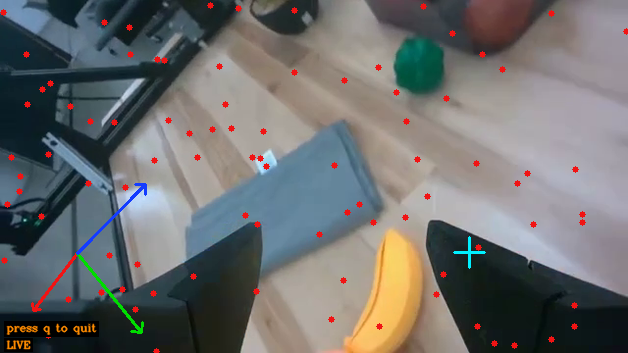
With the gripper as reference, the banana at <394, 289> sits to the right.
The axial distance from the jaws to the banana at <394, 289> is 8 cm.
